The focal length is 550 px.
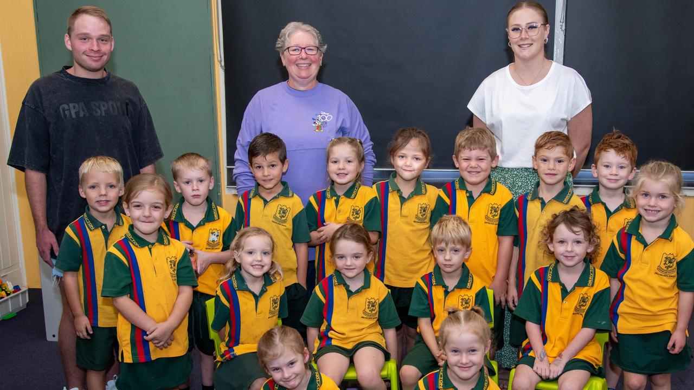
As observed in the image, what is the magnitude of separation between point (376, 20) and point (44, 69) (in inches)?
90.3

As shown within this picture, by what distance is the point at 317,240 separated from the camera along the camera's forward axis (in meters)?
2.72

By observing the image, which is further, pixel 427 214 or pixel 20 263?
pixel 20 263

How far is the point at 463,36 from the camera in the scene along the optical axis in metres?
3.64

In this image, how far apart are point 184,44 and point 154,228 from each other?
1926mm

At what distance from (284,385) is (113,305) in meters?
0.92

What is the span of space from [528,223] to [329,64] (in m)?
1.85

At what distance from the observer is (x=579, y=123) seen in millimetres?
2818

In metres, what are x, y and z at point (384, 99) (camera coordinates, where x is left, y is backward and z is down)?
(-0.26, -3.80, -0.66)

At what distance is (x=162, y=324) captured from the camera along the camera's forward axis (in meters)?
2.26

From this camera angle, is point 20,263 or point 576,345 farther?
point 20,263

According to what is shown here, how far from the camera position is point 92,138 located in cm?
266

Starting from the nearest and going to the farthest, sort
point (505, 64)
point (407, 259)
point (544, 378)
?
point (544, 378) < point (407, 259) < point (505, 64)

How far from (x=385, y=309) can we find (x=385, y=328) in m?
0.09

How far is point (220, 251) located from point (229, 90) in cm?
156

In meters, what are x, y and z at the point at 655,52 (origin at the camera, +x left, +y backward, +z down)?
(-2.00, -3.57, -0.92)

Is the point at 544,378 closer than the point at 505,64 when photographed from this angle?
Yes

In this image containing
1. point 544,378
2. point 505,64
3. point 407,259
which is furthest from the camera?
point 505,64

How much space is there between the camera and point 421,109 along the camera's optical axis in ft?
12.4

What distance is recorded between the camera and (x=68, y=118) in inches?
103

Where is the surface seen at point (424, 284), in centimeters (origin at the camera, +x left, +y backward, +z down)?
(-34, -245, 40)

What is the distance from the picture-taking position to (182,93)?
3.87 meters

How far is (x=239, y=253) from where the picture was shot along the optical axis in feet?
7.88
